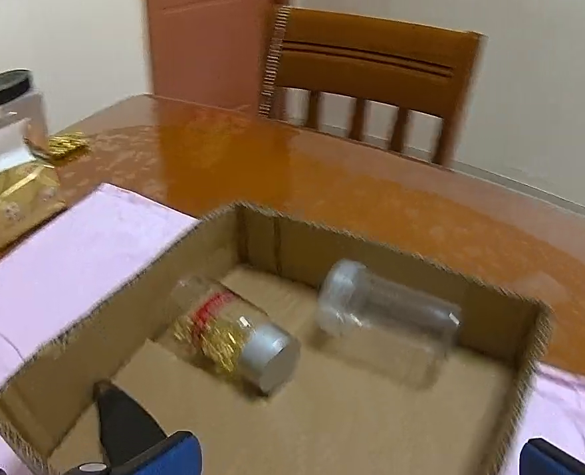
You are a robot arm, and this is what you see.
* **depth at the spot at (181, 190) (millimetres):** 556
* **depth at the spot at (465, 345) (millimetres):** 339
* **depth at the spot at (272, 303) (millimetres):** 383
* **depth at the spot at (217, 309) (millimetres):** 312
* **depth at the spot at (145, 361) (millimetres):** 329
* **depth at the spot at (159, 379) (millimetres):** 317
